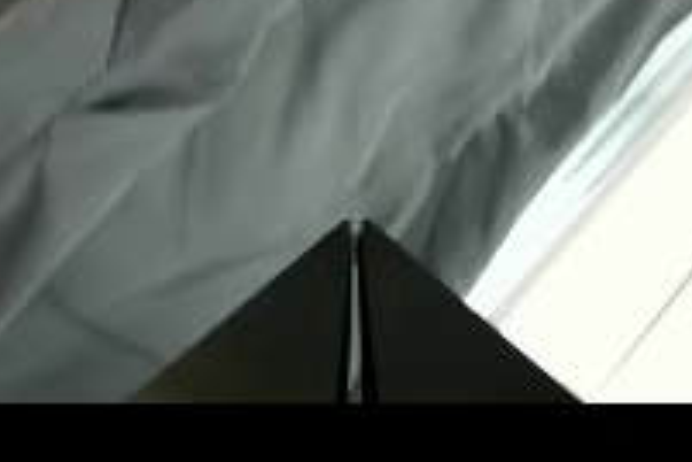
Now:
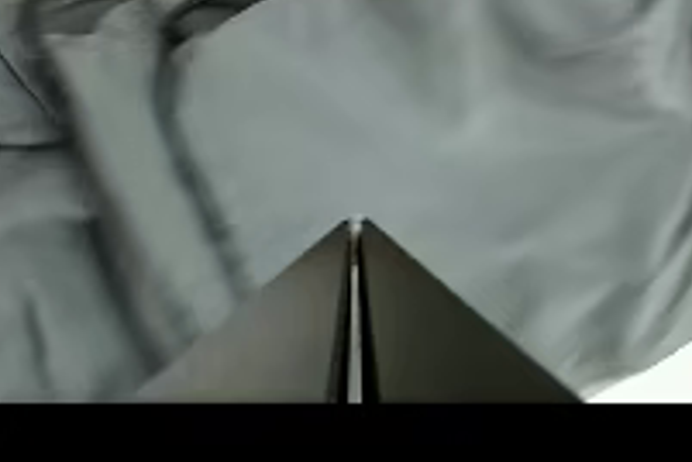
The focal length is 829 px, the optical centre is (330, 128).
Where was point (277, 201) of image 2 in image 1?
out of view
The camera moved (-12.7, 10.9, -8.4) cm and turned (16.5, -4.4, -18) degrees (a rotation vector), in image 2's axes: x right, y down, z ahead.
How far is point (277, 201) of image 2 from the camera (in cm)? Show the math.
Same point in image 1: out of view, so can't triangulate
Estimated depth ≈ 31.5 cm
